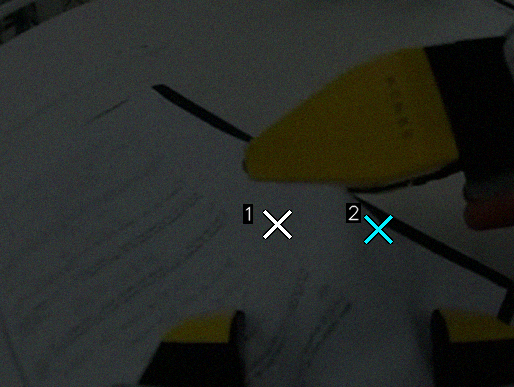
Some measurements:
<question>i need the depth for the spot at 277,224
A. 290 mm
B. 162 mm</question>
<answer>B. 162 mm</answer>
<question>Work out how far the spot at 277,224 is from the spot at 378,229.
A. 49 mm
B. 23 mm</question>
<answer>A. 49 mm</answer>
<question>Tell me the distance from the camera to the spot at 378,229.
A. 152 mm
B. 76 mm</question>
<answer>A. 152 mm</answer>
